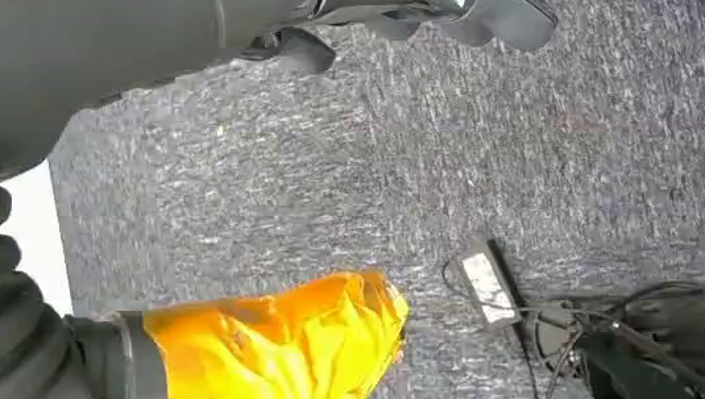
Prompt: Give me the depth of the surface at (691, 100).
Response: 22.6 inches

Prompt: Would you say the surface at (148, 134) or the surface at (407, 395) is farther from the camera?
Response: the surface at (148, 134)

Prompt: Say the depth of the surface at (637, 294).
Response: 24.6 inches

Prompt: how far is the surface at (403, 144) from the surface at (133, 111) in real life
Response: 23.1 inches

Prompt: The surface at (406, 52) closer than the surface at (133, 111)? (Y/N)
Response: Y

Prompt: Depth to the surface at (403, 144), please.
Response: 30.7 inches

